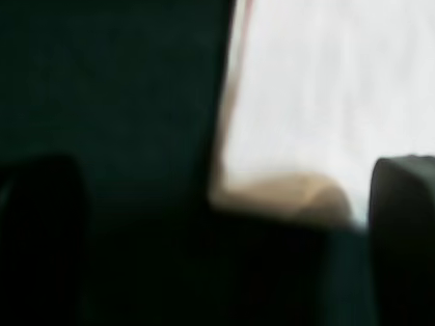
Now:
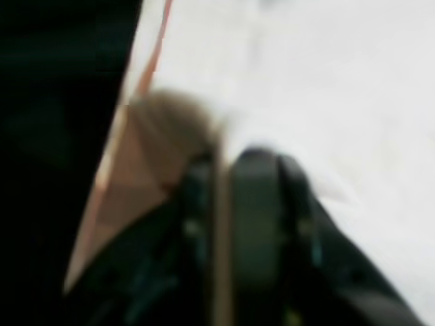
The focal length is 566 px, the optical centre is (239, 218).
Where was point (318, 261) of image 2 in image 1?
on the gripper
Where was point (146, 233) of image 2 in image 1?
on the gripper
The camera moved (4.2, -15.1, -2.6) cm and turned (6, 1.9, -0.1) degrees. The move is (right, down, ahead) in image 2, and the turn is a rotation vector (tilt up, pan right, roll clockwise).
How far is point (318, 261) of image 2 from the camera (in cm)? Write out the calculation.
In image 1: it moves with the camera, so can't triangulate
Depth by eye ≈ 8.9 cm
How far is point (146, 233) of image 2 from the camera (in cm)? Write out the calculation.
In image 1: it moves with the camera, so can't triangulate
Depth by eye ≈ 9.5 cm
